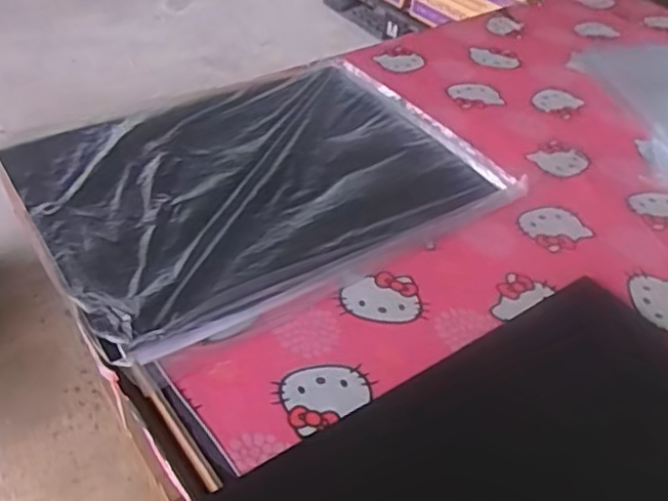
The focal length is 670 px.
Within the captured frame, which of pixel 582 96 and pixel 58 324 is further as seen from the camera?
pixel 58 324

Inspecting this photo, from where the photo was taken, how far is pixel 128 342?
23.84 inches

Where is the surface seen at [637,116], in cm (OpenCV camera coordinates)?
(45.7, -20.2, 103.0)

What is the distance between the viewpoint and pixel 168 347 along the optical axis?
61.1 centimetres

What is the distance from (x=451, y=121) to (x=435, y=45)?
229 mm

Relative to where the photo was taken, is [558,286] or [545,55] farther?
[545,55]

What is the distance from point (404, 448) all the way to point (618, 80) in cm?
80.5

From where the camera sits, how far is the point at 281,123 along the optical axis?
3.054 feet

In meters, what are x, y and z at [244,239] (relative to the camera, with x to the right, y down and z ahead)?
(-0.100, -0.012, 0.738)

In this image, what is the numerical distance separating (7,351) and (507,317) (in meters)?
1.491

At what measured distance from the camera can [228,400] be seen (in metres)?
0.590

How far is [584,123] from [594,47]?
0.272 m

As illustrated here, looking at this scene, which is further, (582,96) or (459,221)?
(582,96)

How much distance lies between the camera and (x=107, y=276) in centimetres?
67.6

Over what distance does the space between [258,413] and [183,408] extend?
2.57 inches

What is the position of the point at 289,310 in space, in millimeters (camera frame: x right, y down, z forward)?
(-45, 61, 666)

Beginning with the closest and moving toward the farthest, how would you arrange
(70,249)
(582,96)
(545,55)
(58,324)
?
(70,249)
(582,96)
(545,55)
(58,324)

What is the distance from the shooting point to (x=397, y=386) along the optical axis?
607 mm

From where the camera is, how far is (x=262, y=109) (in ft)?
3.107

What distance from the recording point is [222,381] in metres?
0.603

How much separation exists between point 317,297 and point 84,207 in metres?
0.296

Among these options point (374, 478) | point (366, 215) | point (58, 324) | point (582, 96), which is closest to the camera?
point (374, 478)

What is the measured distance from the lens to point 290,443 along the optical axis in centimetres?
56.0
